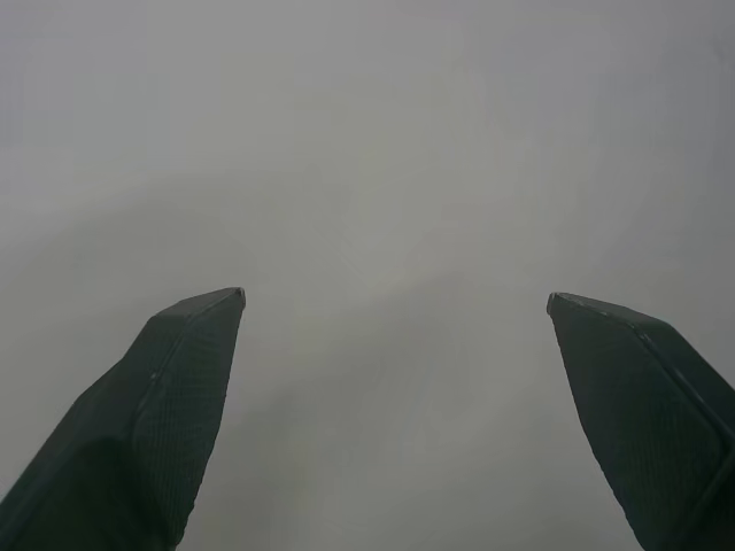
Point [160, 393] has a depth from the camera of 2.4 inches.
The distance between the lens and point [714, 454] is 2.2 inches.
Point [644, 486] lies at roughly 2.7 inches from the camera.
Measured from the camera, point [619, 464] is 2.9 inches away.
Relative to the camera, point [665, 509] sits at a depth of 2.5 inches.
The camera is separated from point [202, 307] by 3.0 inches.
